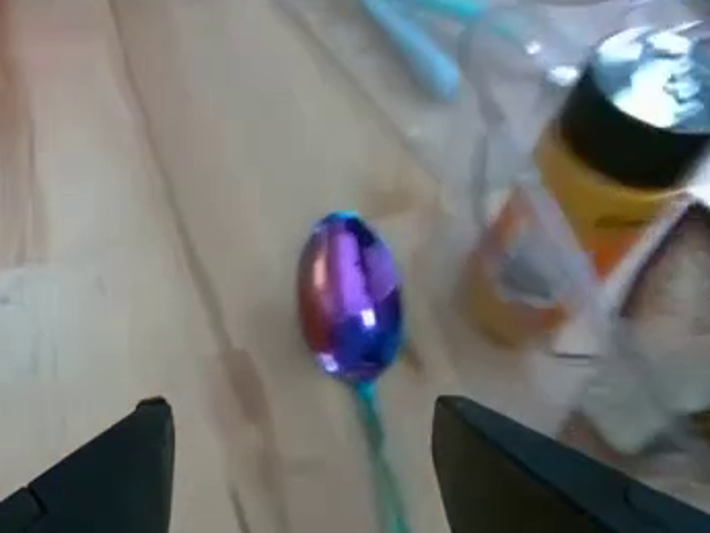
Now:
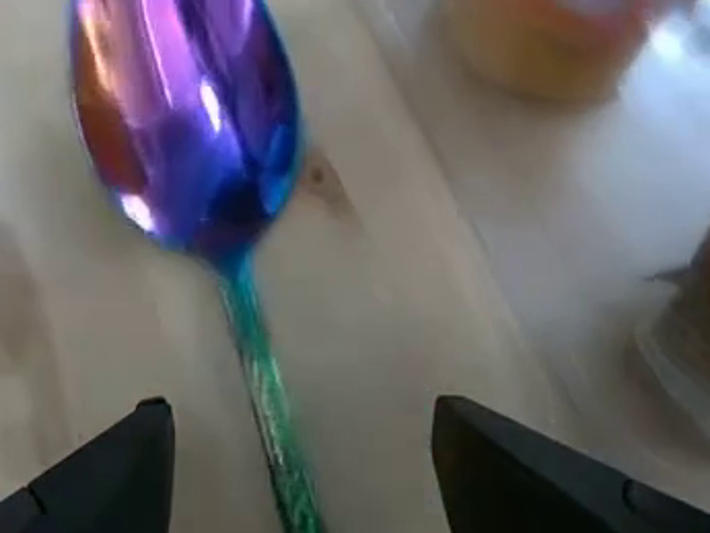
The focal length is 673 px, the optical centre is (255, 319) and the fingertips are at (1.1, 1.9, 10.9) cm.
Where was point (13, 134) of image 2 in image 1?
[248, 306]
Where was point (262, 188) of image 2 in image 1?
[382, 349]
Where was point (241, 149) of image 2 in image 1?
[376, 330]
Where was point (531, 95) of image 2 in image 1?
[504, 341]
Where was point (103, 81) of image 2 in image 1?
[320, 295]
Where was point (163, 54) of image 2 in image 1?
[351, 289]
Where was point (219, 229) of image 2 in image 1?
[361, 369]
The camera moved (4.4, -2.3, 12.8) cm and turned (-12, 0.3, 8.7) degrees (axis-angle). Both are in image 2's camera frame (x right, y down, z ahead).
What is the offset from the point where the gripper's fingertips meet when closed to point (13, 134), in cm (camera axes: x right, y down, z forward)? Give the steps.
In image 1: (248, 306)
Lens distortion: small
Without the rotation = (248, 306) rotated by (12, -0.3, -8.7) degrees = (231, 164)
Disparity in x = 231 - 13 = 218 px
Pixels from centre = 231 - 255 = -24 px
Depth = (focal length × move right - pixels from centre × move ahead) / disparity = (673 × 4.4 - (-24) × 12.8) / 218 = (2961.2 - (-307.2)) / 218 = 3268.4 / 218 = 15.0 cm
Right of the camera = (x - centre x) × depth / focal length = (13 - 255) × 15.0 / 673 = -5.4 cm
Down from the camera = (y - centre y) × depth / focal length = (134 - 319) × 15.0 / 673 = -4.1 cm
Offset = (right, down, depth) - fingertips = (-5.4, -4.1, 15.0) - (1.1, 1.9, 10.9) = (-6.5, -6.0, 4.1) cm
Would closing now pinch that exact spot? no
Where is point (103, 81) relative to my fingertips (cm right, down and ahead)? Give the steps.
In image 1: (320, 295)
Lens distortion: small
Without the rotation = (320, 295) rotated by (12, -0.3, -8.7) degrees = (303, 142)
Disparity in x = 303 - 103 = 200 px
Pixels from centre = 303 - 255 = 48 px
Depth = (focal length × move right - pixels from centre × move ahead) / disparity = (673 × 4.4 - 48 × 12.8) / 200 = (2961.2 - 614.4) / 200 = 2346.8 / 200 = 11.7 cm
Right of the camera = (x - centre x) × depth / focal length = (103 - 255) × 11.7 / 673 = -2.6 cm
Down from the camera = (y - centre y) × depth / focal length = (81 - 319) × 11.7 / 673 = -4.1 cm
Offset = (right, down, depth) - fingertips = (-2.6, -4.1, 11.7) - (1.1, 1.9, 10.9) = (-3.7, -6.0, 0.8) cm
Would closing now pinch that exact spot? no
